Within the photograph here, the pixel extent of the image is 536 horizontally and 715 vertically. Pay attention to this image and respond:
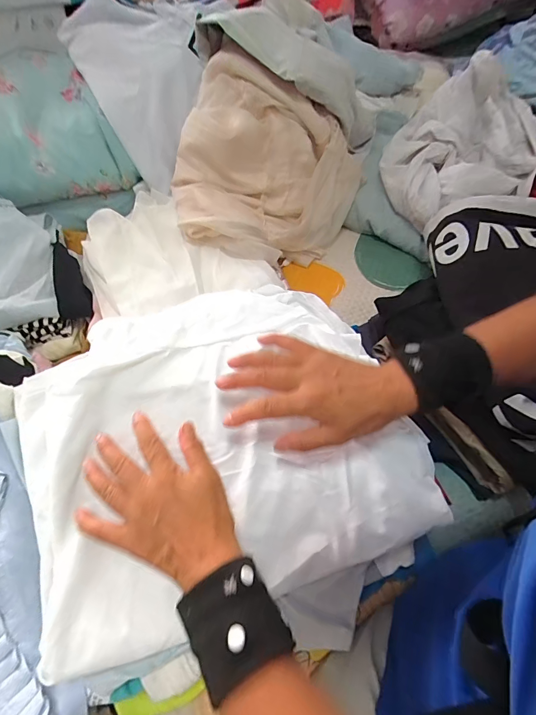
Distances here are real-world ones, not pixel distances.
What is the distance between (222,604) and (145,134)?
682 mm

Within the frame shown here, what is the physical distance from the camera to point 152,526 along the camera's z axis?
26.6 cm

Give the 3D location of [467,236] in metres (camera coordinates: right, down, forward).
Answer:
(0.273, -0.166, 0.493)

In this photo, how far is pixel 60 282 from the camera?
0.526 m

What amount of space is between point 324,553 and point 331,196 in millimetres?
564

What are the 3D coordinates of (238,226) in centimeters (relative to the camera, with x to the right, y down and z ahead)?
(-4.7, -20.9, 57.5)

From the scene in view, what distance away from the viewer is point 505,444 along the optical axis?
39.7 cm

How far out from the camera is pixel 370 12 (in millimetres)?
1003

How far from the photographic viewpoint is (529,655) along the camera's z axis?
19.5 centimetres

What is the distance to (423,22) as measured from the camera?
929 millimetres

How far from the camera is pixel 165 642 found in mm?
274

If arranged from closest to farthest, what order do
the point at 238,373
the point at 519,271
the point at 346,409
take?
the point at 346,409 < the point at 238,373 < the point at 519,271

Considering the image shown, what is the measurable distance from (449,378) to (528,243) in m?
0.214

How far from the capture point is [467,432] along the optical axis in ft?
1.345

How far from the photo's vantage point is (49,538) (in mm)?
299

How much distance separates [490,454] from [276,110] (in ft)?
1.942

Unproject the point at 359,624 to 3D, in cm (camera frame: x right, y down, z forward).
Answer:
(9.8, 28.4, 38.3)

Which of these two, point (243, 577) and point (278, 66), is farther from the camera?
point (278, 66)

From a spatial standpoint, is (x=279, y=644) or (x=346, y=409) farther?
(x=346, y=409)

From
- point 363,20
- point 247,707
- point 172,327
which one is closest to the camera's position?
point 247,707

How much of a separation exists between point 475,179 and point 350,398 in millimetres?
486

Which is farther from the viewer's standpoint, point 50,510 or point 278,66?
point 278,66

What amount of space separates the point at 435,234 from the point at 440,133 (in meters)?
0.198
